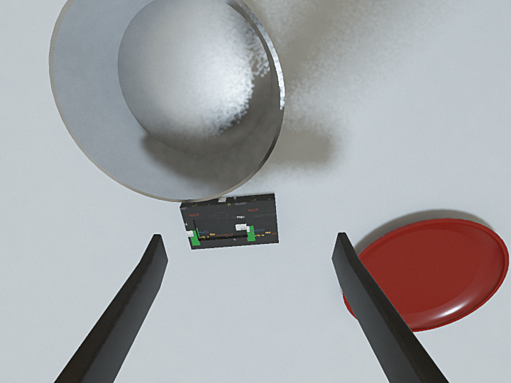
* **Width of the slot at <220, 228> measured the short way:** 0.024 m
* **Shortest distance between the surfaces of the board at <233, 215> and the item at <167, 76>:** 0.041 m
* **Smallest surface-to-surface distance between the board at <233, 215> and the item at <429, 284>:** 0.074 m
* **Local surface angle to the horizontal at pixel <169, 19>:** 0°
